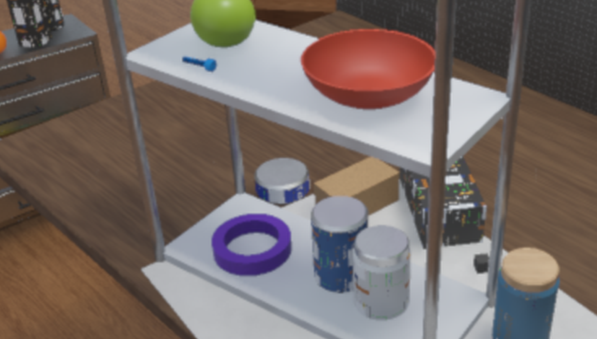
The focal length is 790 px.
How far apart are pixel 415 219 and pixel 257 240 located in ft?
0.763

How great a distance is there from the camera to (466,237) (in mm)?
1128

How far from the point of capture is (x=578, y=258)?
1096 millimetres

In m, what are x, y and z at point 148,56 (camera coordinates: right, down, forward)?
(-0.176, -0.134, 0.979)

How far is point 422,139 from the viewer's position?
794 mm

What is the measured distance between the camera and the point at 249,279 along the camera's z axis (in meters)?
1.085

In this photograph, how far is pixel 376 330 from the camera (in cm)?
99.0

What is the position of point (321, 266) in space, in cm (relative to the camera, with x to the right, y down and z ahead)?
(3.0, 12.6, 103.3)

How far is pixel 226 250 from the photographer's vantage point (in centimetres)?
110.1

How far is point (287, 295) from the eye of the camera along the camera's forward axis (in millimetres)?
1053

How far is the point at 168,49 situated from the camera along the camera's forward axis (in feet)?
3.255

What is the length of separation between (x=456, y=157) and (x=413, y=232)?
403 millimetres

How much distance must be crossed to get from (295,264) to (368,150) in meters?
0.348

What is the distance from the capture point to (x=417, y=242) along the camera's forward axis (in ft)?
3.768

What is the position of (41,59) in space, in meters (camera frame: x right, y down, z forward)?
(-0.738, -0.318, 2.429)
